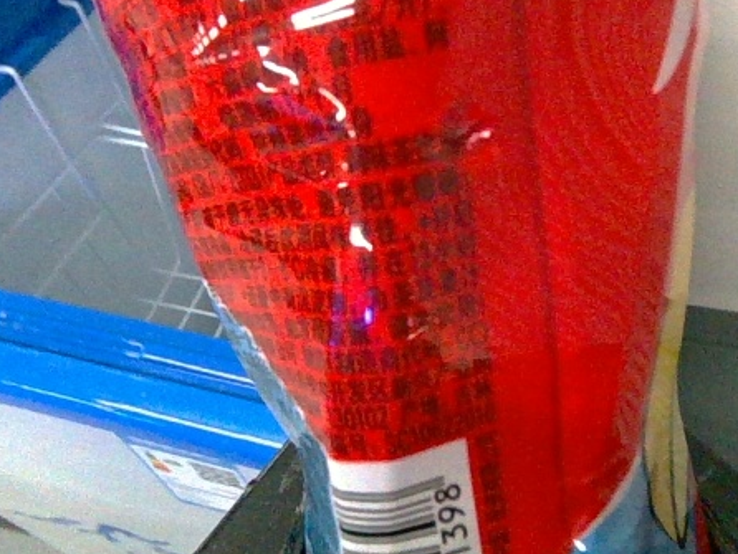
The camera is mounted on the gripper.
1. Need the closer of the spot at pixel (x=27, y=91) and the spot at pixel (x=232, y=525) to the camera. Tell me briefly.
Closer: the spot at pixel (x=232, y=525)
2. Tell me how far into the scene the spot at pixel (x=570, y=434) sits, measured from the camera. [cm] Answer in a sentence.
The spot at pixel (x=570, y=434) sits about 6.1 centimetres away.
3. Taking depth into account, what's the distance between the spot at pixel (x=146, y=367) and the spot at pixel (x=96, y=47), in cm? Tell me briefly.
41.8 centimetres
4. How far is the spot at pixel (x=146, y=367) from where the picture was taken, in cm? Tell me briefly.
34.9 centimetres.
